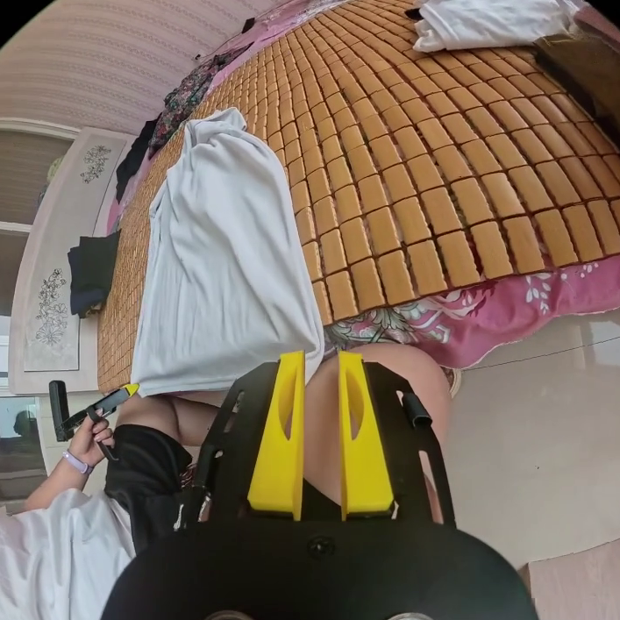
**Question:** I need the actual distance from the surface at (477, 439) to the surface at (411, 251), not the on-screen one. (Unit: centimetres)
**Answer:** Looks like 56.5 centimeters.

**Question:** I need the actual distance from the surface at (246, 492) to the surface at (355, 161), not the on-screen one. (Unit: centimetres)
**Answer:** Looks like 24.7 centimeters.

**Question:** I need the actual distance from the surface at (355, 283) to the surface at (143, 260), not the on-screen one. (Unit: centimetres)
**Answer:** Looks like 58.9 centimeters.

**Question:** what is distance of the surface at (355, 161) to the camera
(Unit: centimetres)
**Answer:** Around 20.6 centimeters.

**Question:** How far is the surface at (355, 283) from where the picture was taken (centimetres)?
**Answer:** 18.8 centimeters, roughly.

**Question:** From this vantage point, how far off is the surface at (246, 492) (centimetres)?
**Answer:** Looks like 5.3 centimeters.

